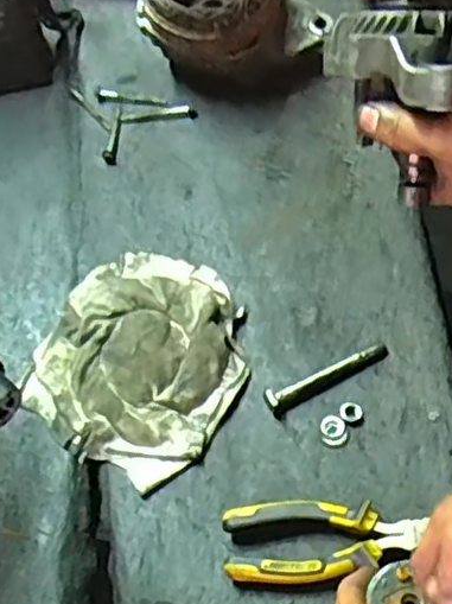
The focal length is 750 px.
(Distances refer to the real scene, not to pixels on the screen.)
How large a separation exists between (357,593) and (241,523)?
0.112 meters

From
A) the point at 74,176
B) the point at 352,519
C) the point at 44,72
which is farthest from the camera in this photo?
the point at 44,72

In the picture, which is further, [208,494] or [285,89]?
[285,89]

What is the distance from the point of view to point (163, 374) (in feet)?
1.847

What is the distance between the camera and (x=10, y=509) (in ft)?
1.751

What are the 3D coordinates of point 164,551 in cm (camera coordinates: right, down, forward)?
(-4.3, 17.0, 50.6)

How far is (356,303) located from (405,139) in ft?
0.501

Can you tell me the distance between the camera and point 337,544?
493 millimetres

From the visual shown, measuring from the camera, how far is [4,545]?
0.520 metres

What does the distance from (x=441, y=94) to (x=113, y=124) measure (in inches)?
14.54

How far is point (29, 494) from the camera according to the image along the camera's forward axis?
539 millimetres

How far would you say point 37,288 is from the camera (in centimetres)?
63.8

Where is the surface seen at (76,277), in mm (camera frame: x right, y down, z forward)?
(-118, -16, 644)

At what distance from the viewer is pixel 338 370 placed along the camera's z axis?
1.858 ft

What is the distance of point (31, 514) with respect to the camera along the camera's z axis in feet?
1.741

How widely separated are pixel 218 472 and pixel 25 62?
0.446 meters

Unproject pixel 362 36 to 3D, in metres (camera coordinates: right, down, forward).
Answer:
(0.085, -0.159, 0.490)

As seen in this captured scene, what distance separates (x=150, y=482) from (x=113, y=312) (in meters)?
0.139

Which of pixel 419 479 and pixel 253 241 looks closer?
pixel 419 479

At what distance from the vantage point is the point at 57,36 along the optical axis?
2.638 ft

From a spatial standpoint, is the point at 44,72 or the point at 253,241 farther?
the point at 44,72

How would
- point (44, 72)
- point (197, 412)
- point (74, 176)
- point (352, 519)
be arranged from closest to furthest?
1. point (352, 519)
2. point (197, 412)
3. point (74, 176)
4. point (44, 72)

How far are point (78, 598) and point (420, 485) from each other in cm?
24.9
